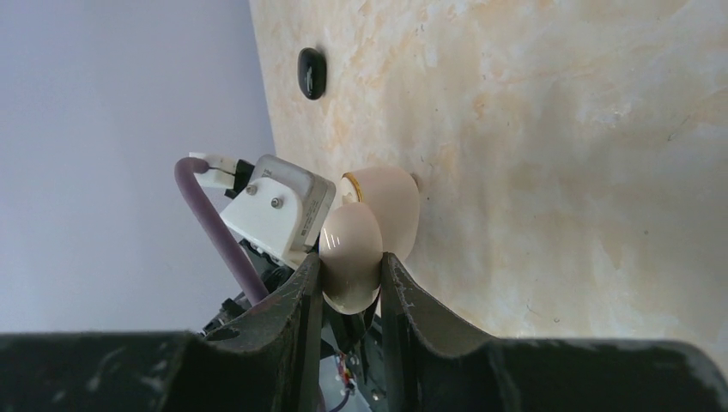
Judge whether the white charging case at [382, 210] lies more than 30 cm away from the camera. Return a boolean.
false

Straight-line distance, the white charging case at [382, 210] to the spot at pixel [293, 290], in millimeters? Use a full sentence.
Between the white charging case at [382, 210] and the spot at pixel [293, 290], the distance is 53 mm.

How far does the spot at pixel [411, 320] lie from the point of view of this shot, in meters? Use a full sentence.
The distance from the camera to the spot at pixel [411, 320] is 0.082 m.

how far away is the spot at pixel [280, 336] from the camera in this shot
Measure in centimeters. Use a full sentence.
In this image, the depth of the spot at pixel [280, 336] is roughly 7.0 cm.

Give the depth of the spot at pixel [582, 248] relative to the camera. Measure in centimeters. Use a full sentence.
The estimated depth of the spot at pixel [582, 248] from the camera is 17.0 cm.

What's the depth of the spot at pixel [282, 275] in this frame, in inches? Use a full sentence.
The distance from the camera to the spot at pixel [282, 275] is 9.1 in.

